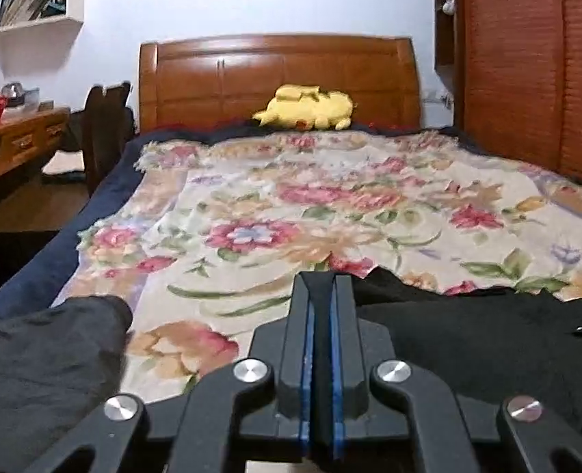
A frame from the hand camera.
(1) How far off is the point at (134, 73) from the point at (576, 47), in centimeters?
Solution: 204.5 cm
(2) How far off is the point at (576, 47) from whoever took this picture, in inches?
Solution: 40.9 in
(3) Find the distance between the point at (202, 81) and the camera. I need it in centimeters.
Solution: 198.4 cm
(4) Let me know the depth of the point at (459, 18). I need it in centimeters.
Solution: 170.2 cm
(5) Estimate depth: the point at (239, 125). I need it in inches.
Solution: 72.7 in
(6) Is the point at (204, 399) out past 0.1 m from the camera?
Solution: no
